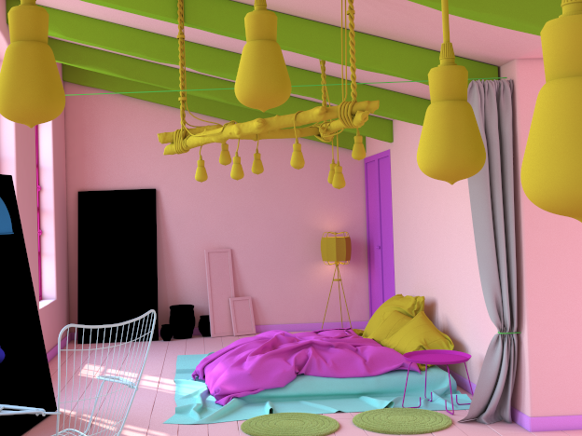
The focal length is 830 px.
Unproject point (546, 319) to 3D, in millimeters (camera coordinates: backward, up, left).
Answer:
(-6645, -792, -1997)

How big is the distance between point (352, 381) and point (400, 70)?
9.82 feet

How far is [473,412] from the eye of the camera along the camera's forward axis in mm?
6882

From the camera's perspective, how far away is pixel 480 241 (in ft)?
22.1

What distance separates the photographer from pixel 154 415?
735 cm

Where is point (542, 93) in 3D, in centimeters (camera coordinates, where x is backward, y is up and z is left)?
(-72, 11, -22)

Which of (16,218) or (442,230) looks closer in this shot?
(16,218)

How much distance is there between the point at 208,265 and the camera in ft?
39.9

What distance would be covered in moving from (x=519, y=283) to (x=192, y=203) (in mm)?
6530

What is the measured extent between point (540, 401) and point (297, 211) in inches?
249

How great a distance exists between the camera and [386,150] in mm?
11125

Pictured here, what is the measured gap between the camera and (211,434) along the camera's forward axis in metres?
6.69

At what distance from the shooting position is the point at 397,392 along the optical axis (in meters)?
7.99

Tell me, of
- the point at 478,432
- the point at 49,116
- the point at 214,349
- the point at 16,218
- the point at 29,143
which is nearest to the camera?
the point at 49,116

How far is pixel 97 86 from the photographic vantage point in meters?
12.0

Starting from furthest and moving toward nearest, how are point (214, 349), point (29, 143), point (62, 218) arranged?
point (62, 218) > point (214, 349) > point (29, 143)

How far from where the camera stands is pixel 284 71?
1.45 metres

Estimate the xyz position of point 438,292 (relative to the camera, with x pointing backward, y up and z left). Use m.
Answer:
(-8.98, -0.79, -1.57)

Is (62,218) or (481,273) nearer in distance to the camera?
(481,273)

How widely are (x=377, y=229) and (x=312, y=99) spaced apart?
243 cm

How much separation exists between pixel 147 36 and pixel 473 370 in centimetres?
469

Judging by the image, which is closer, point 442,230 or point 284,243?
point 442,230

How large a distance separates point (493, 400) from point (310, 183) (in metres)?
6.19
